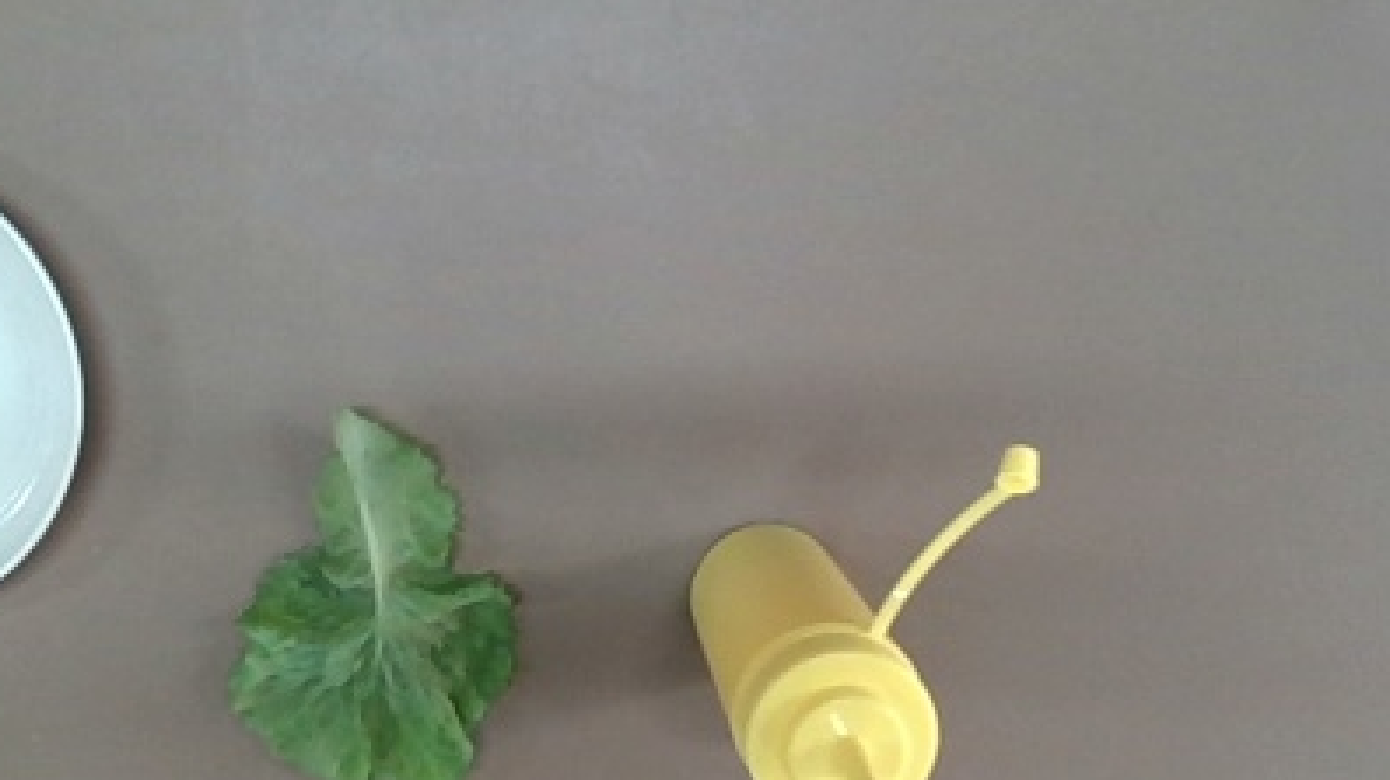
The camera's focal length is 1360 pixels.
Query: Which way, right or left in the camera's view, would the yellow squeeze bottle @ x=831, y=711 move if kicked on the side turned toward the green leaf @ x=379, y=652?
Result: right
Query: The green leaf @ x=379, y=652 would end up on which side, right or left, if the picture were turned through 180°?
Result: right
